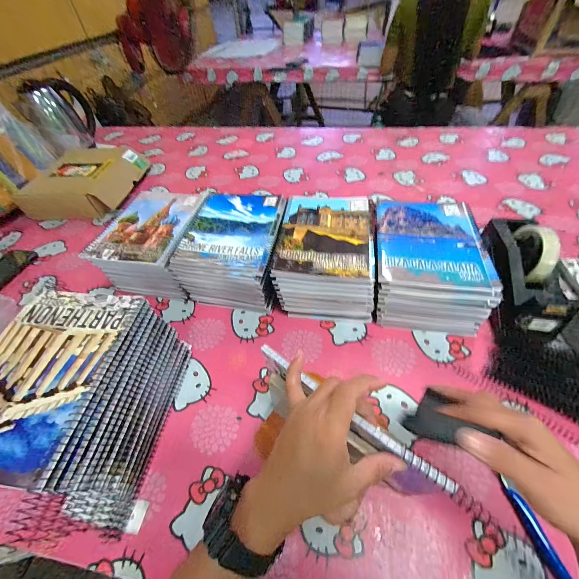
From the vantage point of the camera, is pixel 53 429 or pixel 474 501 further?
pixel 474 501

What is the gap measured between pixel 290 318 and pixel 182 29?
1841 millimetres

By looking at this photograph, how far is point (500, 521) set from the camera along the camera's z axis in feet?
0.99

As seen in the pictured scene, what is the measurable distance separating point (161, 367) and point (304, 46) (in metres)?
2.49

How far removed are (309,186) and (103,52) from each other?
4.454 feet

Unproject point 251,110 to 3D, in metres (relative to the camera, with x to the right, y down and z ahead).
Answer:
(-0.266, -1.269, 1.919)

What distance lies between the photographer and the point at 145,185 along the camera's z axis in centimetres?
79.6

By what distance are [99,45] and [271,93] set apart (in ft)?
3.26

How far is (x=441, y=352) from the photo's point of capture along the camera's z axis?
43.1cm

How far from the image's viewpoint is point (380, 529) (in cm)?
30.5

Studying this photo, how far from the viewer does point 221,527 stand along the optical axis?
21.1cm

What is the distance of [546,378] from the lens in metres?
0.40

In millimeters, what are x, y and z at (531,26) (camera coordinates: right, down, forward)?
(1308, -1420, 1462)

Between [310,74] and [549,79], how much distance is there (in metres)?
1.26

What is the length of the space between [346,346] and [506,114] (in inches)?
83.32

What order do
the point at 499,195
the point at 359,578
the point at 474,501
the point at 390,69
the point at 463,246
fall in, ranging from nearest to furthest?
the point at 359,578 → the point at 474,501 → the point at 463,246 → the point at 499,195 → the point at 390,69

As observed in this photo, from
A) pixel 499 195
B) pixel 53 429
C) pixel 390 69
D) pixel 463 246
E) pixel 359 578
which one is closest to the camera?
pixel 53 429

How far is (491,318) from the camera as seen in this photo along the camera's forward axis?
445 mm

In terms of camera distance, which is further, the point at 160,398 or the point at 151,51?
the point at 151,51

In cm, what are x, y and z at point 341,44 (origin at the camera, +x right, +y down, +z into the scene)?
(38.5, -181.9, 200.3)

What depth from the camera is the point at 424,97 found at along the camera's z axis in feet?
4.55

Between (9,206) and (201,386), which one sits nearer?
(201,386)

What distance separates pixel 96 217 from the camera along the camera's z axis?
720 mm
